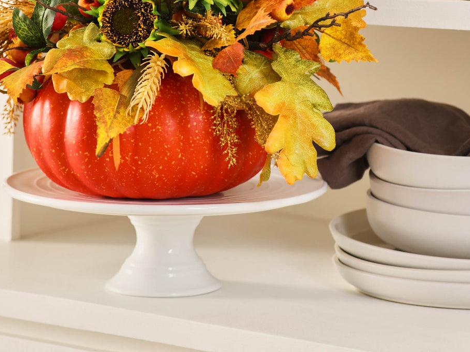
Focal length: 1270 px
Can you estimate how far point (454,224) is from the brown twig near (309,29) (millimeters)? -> approx. 249mm
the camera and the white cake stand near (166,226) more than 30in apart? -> yes
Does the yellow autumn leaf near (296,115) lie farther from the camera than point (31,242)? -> no
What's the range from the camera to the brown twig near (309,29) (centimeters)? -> approx. 109.8cm
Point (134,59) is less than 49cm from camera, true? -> no
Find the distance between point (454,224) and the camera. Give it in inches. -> approx. 47.0in
